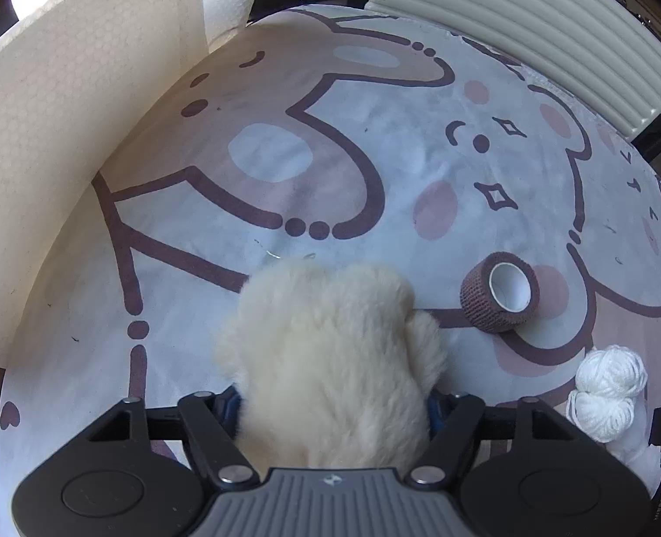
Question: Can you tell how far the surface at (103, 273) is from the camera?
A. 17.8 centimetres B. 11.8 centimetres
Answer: A. 17.8 centimetres

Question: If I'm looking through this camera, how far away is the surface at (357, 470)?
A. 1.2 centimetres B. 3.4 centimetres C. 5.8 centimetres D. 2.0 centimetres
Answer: C. 5.8 centimetres

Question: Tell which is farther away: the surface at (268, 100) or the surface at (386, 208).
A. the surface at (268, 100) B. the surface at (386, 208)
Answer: A. the surface at (268, 100)

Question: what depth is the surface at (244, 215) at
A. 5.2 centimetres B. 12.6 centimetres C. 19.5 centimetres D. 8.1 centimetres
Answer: C. 19.5 centimetres

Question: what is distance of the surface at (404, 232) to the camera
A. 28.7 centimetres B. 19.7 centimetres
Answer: B. 19.7 centimetres

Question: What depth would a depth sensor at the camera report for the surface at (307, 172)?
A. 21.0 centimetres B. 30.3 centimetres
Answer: A. 21.0 centimetres

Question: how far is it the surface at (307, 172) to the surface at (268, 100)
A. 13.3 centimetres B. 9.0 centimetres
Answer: B. 9.0 centimetres

